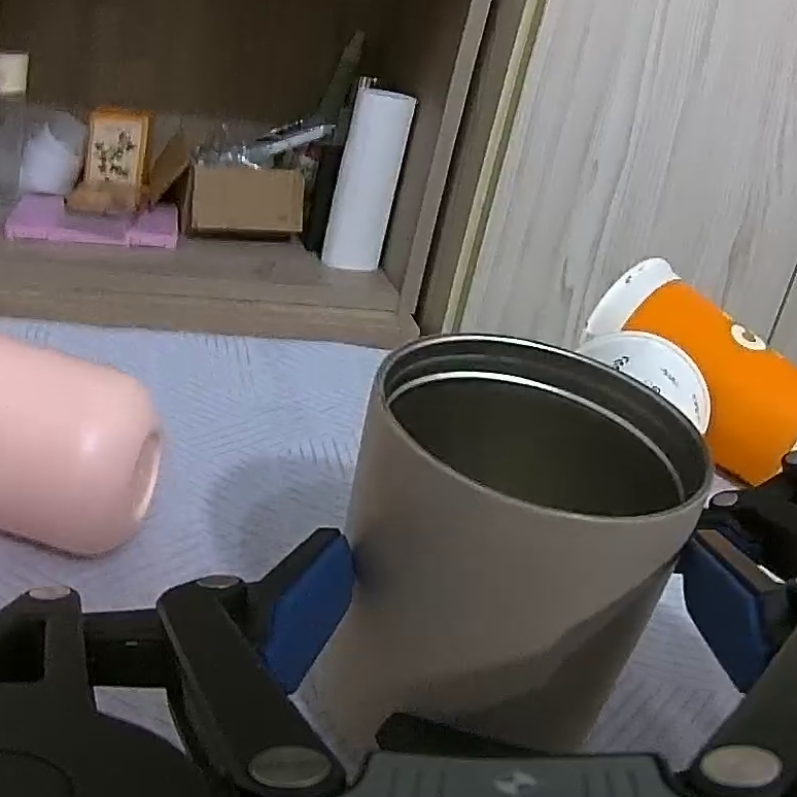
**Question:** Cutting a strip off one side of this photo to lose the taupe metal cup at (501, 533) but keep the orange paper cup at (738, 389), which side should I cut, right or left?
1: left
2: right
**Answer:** 1

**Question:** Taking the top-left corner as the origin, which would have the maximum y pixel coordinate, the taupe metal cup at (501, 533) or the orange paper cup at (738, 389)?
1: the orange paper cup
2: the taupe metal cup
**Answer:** 2

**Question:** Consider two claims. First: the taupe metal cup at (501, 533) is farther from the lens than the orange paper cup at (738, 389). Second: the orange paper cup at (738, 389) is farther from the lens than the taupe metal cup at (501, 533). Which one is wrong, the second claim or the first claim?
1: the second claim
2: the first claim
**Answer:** 2

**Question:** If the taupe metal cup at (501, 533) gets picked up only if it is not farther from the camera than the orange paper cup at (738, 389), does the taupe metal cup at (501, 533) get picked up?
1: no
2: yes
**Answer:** 2

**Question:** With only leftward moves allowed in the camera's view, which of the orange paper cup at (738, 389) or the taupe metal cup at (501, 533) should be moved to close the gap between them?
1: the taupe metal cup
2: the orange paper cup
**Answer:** 2

